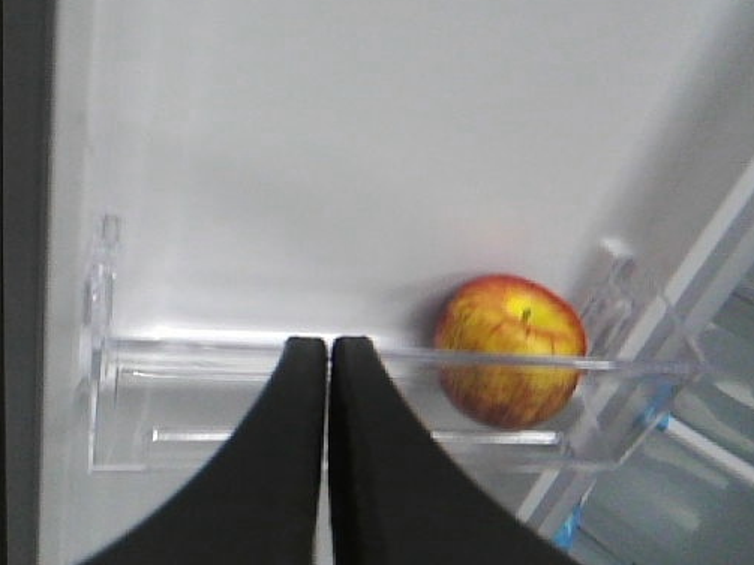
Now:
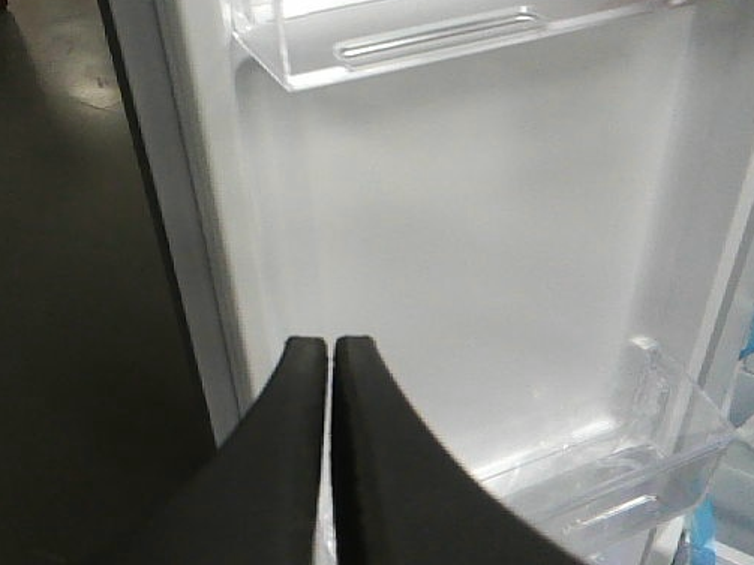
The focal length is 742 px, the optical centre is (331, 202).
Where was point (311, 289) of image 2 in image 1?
hidden
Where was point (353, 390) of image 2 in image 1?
on the gripper
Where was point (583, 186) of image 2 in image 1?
hidden
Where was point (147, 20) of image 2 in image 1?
[28, 352]
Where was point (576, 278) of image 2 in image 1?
hidden
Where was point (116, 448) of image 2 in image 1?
out of view
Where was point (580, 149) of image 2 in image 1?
hidden
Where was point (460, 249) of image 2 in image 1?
hidden
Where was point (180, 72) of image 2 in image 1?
[45, 398]
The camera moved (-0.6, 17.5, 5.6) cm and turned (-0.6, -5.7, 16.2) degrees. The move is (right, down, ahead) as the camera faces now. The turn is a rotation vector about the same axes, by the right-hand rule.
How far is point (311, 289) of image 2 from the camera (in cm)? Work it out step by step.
Match in image 1: hidden, so can't triangulate
Depth ≈ 42.5 cm
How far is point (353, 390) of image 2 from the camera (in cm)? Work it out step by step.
Match in image 1: it moves with the camera, so can't triangulate
Depth ≈ 9.7 cm
